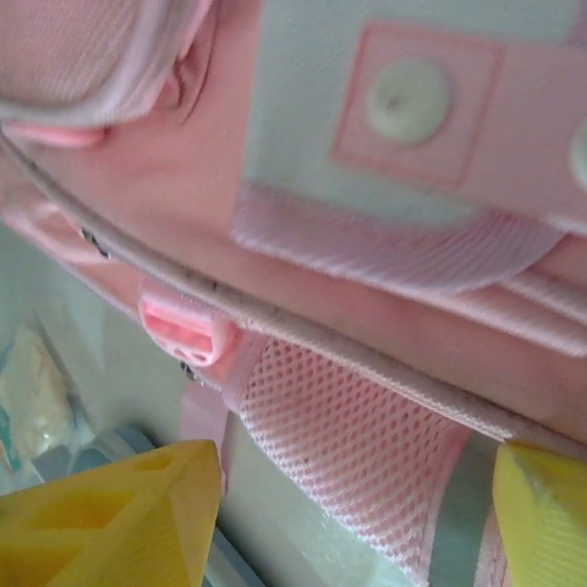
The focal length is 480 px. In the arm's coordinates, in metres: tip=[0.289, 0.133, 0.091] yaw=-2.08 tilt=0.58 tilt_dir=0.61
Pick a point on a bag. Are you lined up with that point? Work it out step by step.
Bag: at (522, 245)
Going straight down, the gripper lands at: (395, 432)
Error right in the picture ≈ 0.025 m
Error up in the picture ≈ 0.044 m
Picture right, in the arm's axes = (cos(yaw), sin(yaw)) = (cos(-2.08), sin(-2.08)) = (-0.487, -0.873)
Picture up, in the arm's axes = (-sin(yaw), cos(yaw)) = (0.873, -0.487)
Move = error right × picture right + error up × picture up = 0.025 × (-0.487, -0.873) + 0.044 × (0.873, -0.487) = (0.026, -0.043) m
New position = tip + move = (0.289, 0.133) + (0.026, -0.043) = (0.315, 0.090) m
Length of the move = √(0.026² + (-0.043)²) = 0.050 m
Lined up (within 0.02 m)? 0.050 ≥ 0.02, so no
